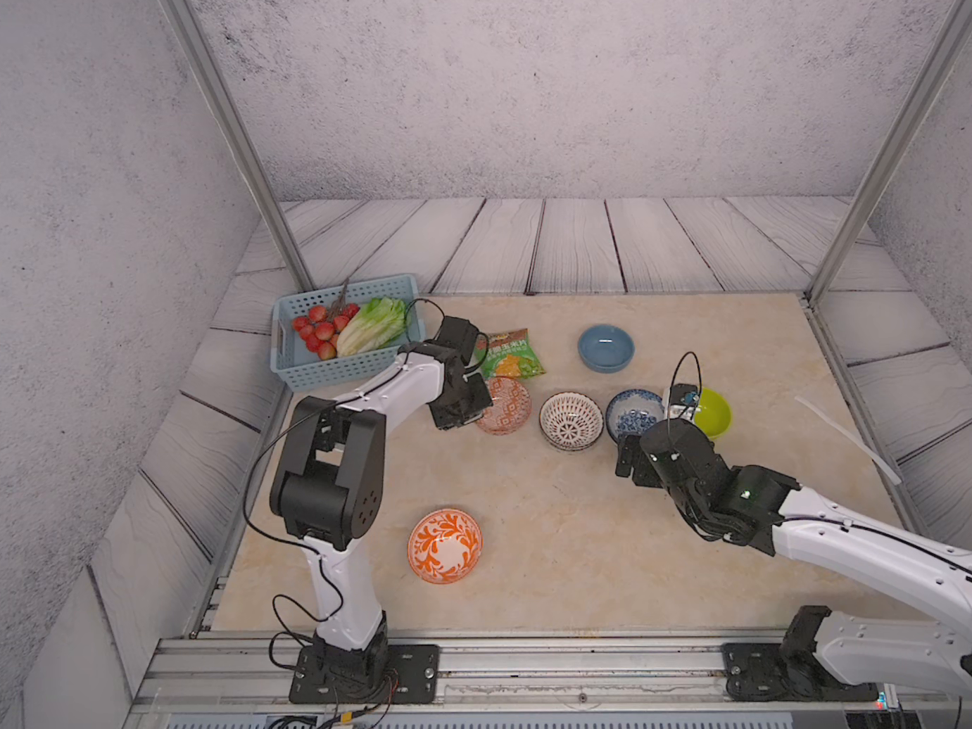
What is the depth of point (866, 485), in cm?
94.0
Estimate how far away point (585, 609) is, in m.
0.809
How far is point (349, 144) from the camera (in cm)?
99.3
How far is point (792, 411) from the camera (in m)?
1.037
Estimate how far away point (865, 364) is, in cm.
111.2
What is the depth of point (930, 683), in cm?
51.0
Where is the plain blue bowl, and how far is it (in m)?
(605, 348), 1.113 m
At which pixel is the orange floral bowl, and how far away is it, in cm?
(445, 546), 85.4 cm
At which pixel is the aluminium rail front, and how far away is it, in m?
(471, 673), 0.760 m
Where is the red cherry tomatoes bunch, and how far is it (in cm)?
(318, 330), 112.2 cm
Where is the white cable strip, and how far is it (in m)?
(878, 463), 0.966 m
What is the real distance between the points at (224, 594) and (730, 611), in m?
0.778
